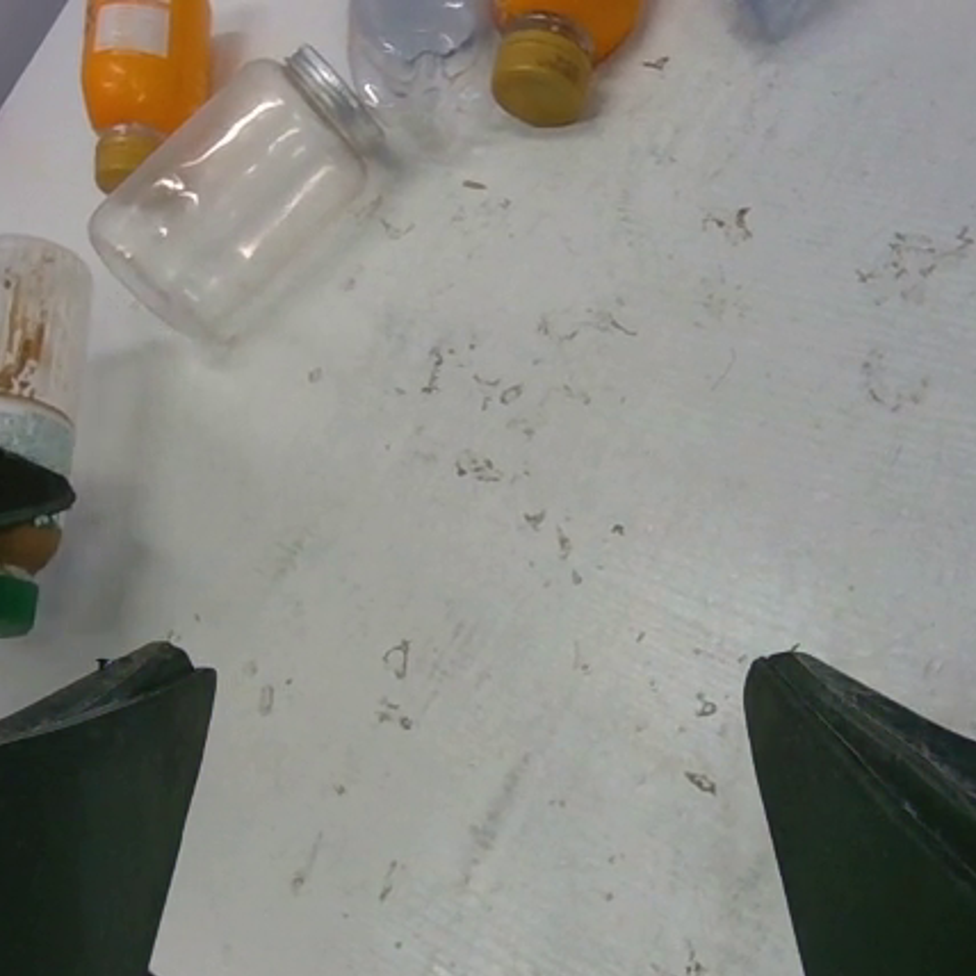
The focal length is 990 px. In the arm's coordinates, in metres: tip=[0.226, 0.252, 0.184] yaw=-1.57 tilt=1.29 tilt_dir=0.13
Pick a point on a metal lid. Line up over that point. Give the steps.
Metal lid: at (311, 74)
Where the gripper would land: (738, 811)
Error right in the picture ≈ -0.137 m
Error up in the picture ≈ 0.306 m
Picture right, in the arm's axes = (cos(yaw), sin(yaw)) = (cos(-1.57), sin(-1.57)) = (0.001, -1.000)
Picture up, in the arm's axes = (-sin(yaw), cos(yaw)) = (1.000, 0.001)
Move = error right * picture right + error up * picture up = -0.137 * (0.001, -1.000) + 0.306 * (1.000, 0.001) = (0.306, 0.137) m
Goal = tip + move = (0.226, 0.252) + (0.306, 0.137) = (0.532, 0.389) m
Length of the move = sqrt(0.306^2 + 0.137^2) = 0.335 m
Lined up already (within 0.02 m)? 0.335 >= 0.02, so no
